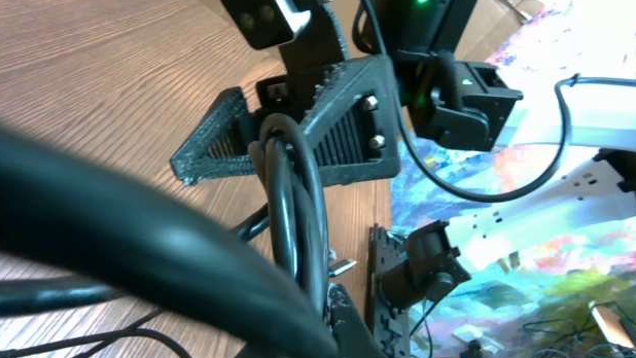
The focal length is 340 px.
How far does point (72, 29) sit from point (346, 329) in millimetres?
658

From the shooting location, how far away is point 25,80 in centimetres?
41.9

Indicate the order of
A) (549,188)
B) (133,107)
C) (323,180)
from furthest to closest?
(133,107) → (549,188) → (323,180)

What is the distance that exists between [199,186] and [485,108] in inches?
14.73

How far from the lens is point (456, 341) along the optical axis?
5.092 ft

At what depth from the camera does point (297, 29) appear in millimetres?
195

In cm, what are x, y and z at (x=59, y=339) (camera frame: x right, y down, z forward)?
(-22.3, 13.9, 28.6)

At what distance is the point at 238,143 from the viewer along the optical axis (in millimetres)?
229

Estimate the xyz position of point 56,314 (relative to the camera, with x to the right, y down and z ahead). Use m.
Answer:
(-0.232, 0.120, 0.295)

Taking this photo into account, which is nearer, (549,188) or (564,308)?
(549,188)

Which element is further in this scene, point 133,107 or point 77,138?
point 133,107

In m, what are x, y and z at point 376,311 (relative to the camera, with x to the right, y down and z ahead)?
(0.085, 0.193, 0.487)

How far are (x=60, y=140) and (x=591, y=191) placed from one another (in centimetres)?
61.2

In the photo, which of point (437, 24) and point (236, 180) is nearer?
point (437, 24)

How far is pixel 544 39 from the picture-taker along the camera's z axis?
776 millimetres

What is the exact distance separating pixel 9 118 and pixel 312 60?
38.5 centimetres

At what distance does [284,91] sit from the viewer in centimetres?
23.2

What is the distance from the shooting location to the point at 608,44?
0.76m

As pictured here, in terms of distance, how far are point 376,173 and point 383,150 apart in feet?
0.04

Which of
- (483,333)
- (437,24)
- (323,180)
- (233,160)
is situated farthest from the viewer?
(483,333)

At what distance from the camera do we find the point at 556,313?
131.2cm

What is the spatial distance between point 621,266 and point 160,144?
58.26 inches

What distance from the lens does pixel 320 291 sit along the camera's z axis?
83 mm
